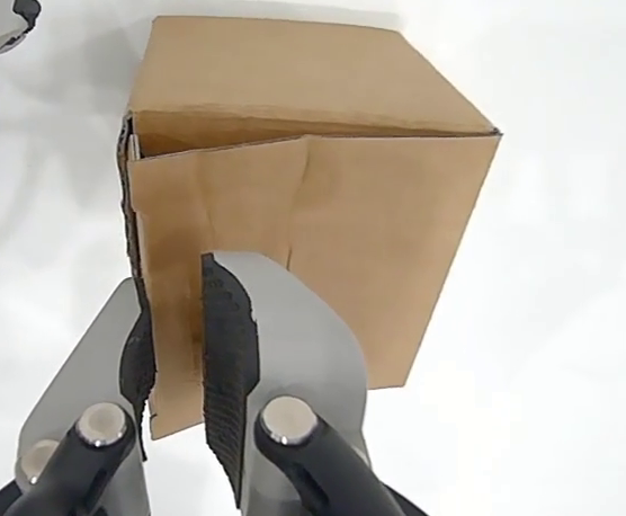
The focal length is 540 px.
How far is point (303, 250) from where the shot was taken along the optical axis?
0.118 meters

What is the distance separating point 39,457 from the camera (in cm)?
7.4

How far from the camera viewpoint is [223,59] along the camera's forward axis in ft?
0.442

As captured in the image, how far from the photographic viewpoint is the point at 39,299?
0.785 feet

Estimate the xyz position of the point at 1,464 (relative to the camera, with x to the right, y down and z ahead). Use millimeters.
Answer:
(-197, 130, 314)

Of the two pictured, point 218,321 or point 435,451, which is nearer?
point 218,321

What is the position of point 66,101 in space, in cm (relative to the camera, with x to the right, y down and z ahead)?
(-8.8, -5.7, 18.8)

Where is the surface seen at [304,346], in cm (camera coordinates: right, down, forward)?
(-0.1, 1.4, 8.9)

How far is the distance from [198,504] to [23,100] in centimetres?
27.5

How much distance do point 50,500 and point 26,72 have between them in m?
0.165

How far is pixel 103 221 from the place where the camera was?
218 mm

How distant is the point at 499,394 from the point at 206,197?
23.9cm

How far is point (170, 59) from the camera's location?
0.131 metres

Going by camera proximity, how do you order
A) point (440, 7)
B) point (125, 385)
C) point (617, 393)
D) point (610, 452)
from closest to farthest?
point (125, 385), point (440, 7), point (617, 393), point (610, 452)

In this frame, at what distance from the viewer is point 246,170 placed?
104mm

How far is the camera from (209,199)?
0.347ft

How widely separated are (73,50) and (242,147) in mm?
114

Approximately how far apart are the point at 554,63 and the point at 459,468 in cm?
23.8

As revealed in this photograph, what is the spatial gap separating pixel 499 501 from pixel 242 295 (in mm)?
329

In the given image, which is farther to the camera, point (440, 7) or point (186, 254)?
point (440, 7)

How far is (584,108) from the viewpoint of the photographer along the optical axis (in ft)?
0.675

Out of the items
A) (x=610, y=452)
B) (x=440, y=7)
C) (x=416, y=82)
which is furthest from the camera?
(x=610, y=452)

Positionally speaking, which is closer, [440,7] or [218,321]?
[218,321]
